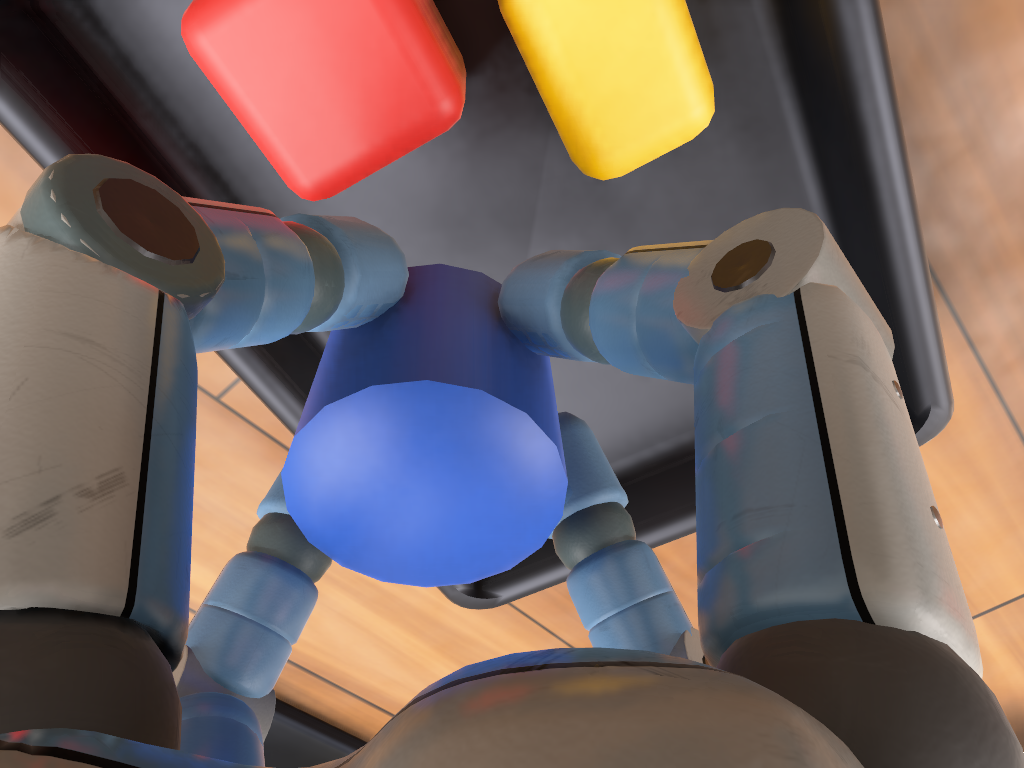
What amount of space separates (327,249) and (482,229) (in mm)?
117

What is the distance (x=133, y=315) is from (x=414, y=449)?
0.056 metres

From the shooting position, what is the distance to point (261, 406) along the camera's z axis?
0.277 m

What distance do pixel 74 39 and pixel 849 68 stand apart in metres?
0.204

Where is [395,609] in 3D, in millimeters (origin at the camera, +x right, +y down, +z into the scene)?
(-60, 117, 354)

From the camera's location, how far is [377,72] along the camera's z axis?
15.1cm

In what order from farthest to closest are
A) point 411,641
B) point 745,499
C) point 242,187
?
point 411,641 → point 242,187 → point 745,499

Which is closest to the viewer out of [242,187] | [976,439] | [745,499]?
[745,499]

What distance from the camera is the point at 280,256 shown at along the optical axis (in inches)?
3.94

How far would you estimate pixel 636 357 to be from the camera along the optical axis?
106 mm

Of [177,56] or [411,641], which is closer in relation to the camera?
[177,56]

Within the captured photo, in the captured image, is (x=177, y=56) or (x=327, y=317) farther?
(x=177, y=56)

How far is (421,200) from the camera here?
219 millimetres

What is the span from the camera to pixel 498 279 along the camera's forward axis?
0.236m

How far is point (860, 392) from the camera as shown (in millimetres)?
66

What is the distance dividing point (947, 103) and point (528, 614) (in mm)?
287

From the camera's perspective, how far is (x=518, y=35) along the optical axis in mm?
161

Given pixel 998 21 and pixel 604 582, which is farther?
pixel 998 21

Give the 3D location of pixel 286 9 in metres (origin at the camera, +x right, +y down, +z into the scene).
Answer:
(-0.047, -0.078, 0.143)

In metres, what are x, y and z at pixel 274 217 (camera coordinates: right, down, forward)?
(-0.037, -0.026, 0.107)

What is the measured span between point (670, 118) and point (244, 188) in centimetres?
13.1

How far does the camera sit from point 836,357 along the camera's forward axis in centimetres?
6.9

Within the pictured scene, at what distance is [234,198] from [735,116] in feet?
0.517
